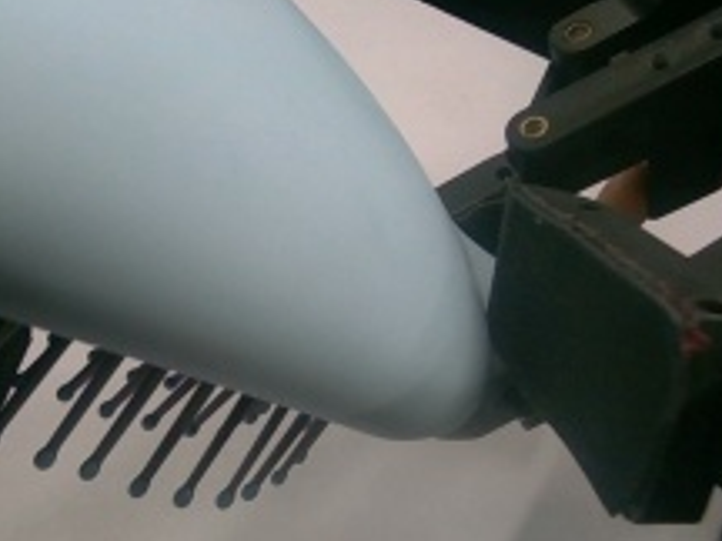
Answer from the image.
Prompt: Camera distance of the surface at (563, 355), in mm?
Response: 97

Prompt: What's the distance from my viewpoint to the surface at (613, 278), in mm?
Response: 88

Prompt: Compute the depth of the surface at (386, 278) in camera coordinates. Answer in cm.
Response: 9.4

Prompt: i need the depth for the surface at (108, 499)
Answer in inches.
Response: 6.9

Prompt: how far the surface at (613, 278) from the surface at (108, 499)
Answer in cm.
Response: 13.9

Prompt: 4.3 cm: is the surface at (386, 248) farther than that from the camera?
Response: yes

